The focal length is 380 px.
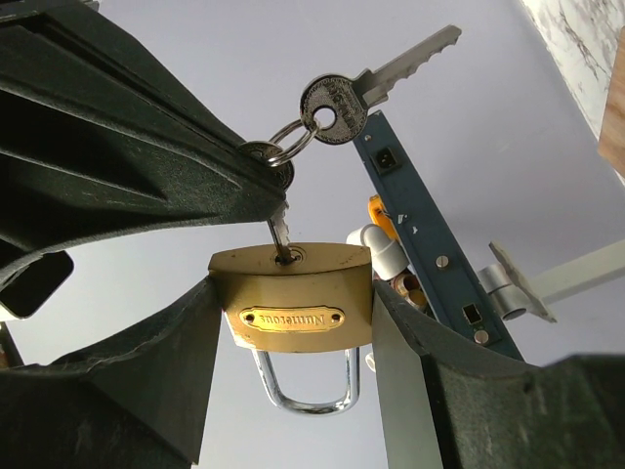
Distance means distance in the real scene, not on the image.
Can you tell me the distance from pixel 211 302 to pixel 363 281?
0.051 metres

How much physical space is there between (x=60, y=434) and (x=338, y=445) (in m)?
0.754

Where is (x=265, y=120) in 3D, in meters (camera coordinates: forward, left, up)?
(0.721, 0.094, 0.223)

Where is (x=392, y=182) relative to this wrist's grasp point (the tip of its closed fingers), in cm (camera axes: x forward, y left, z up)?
(23.9, -8.4, 7.6)

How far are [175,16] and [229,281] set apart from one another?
805mm

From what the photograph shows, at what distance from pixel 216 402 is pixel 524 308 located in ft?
1.984

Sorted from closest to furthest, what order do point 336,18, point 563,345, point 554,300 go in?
point 554,300 < point 563,345 < point 336,18

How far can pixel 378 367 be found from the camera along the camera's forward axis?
125 mm

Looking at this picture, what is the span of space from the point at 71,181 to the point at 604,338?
741mm

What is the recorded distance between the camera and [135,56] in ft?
0.371

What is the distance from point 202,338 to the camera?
11.2cm

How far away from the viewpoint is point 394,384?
3.99 inches

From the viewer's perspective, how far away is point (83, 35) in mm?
104

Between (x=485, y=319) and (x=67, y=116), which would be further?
(x=485, y=319)

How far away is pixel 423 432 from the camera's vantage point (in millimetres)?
75

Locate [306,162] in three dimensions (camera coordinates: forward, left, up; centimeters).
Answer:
(71.2, 1.7, 14.2)

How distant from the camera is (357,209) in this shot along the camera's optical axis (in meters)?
0.698

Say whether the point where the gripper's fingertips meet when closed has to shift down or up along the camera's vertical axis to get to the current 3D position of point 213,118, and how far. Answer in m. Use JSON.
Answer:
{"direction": "up", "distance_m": 0.056}

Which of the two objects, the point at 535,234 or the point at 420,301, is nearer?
the point at 420,301

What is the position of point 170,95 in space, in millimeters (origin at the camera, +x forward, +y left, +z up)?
(112, 43, 42)

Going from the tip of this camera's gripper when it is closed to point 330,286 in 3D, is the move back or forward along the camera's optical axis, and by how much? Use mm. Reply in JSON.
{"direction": "back", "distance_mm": 24}

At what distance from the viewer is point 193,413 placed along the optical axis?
104 mm

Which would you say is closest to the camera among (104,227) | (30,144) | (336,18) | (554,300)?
(30,144)

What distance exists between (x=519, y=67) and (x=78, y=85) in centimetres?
68.9

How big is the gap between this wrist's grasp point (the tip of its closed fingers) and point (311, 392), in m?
0.624

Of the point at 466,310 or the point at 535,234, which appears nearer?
the point at 466,310

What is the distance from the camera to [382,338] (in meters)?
0.117
